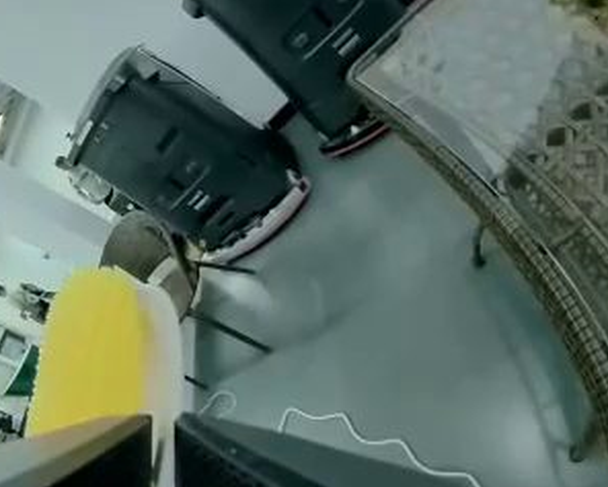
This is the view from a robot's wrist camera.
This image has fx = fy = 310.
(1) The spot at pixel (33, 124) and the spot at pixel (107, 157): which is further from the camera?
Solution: the spot at pixel (33, 124)
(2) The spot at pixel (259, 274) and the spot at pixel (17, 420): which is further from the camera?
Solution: the spot at pixel (17, 420)
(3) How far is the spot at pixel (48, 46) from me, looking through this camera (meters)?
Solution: 1.31 m
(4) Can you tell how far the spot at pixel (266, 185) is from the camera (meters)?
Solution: 1.47 m
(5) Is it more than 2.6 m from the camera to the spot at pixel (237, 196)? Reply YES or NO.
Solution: NO
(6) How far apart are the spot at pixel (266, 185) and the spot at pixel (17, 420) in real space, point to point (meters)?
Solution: 5.97 m
